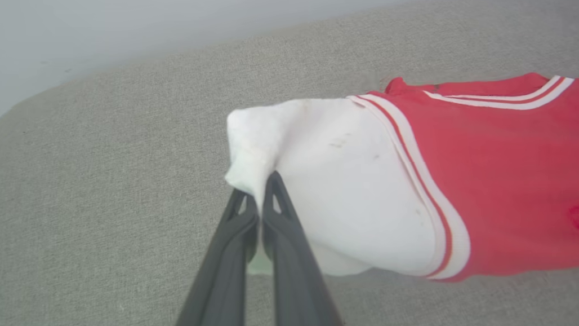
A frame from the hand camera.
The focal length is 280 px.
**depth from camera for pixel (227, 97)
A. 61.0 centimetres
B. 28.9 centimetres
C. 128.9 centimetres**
B

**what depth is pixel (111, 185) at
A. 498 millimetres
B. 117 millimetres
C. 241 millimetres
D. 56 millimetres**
C

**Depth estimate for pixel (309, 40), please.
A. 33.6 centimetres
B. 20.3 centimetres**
A

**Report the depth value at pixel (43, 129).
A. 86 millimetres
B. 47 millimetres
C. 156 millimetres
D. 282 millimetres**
D

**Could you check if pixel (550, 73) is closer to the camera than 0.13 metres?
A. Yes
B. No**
B

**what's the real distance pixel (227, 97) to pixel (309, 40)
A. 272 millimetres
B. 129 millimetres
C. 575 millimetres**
B

